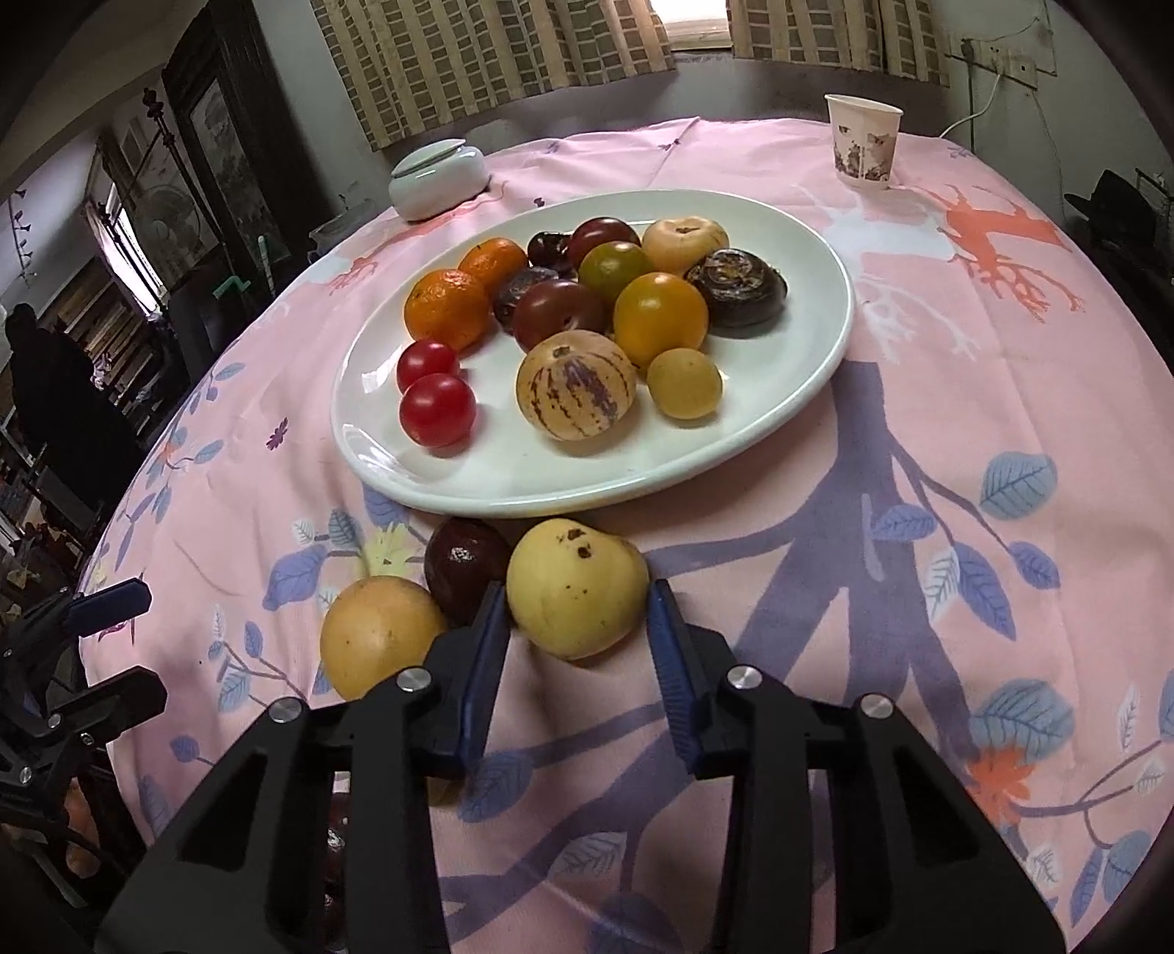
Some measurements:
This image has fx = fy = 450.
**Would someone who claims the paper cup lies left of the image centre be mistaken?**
Yes

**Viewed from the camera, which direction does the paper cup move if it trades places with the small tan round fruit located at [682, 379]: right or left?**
Left

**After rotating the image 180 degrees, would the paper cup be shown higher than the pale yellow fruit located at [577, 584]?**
No

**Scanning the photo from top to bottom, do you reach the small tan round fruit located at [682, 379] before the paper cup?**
No

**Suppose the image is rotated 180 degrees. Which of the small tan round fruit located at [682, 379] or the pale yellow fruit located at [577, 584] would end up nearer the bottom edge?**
The small tan round fruit

